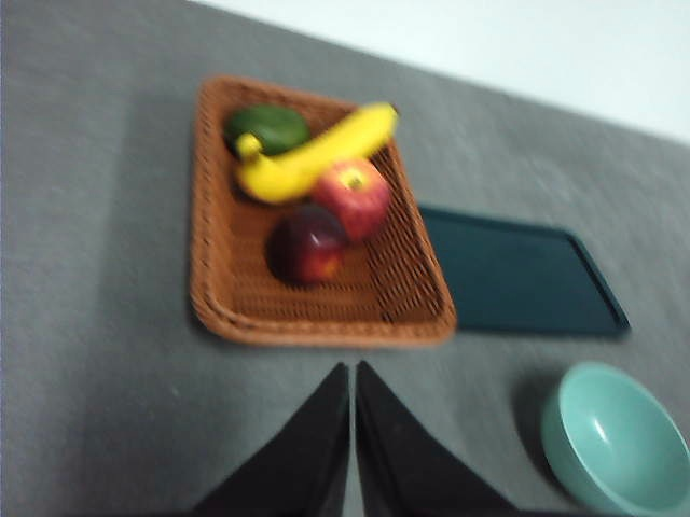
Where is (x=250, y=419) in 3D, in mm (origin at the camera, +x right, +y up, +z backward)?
(-69, -109, -332)

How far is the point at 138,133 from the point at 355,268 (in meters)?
0.242

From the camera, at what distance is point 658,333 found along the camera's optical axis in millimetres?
574

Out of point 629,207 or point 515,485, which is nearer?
point 515,485

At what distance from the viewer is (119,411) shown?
30.4 cm

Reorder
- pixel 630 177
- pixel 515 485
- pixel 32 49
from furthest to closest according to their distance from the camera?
pixel 630 177
pixel 32 49
pixel 515 485

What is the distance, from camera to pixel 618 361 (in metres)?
0.513

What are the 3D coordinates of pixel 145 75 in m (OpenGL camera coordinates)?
(-0.221, 0.195, -0.523)

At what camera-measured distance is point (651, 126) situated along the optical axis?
101.2cm

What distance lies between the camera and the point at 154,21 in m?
0.599

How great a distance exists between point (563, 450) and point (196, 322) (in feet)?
0.926

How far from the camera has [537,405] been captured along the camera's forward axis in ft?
1.425

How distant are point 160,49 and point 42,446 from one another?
453 millimetres

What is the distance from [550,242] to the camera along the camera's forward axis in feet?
1.985

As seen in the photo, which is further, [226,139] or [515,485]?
[226,139]

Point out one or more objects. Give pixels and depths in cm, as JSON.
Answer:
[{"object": "table", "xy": [98, 354], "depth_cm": 32.1}, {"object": "green fruit", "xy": [268, 127], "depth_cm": 44.7}, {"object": "red apple", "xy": [354, 198], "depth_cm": 40.5}, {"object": "wicker basket", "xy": [216, 318], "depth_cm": 30.0}]

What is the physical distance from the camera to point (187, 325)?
0.357 m

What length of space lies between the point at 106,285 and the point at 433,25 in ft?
2.096
